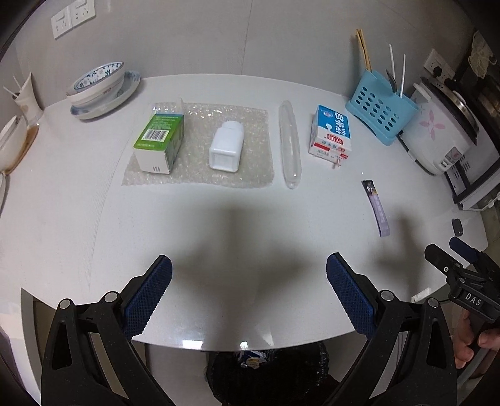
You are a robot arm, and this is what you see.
For someone opposite the camera, to bring the purple sachet seen at column 377, row 207 closer to the white bottle seen at column 226, row 145, should I say move it to your right or left?
1: right
2: left
Answer:
1
To find the purple sachet seen at column 377, row 207 in a copy of this photo flipped top-to-bottom, should you look on the left or right?
1: left
2: right
Answer:
2
If you guide a person facing the camera toward the blue milk carton seen at column 331, row 133 by clock directions, with 12 straight ahead, is it closer to 3 o'clock or 9 o'clock?
1: 3 o'clock
2: 9 o'clock
Answer:
2
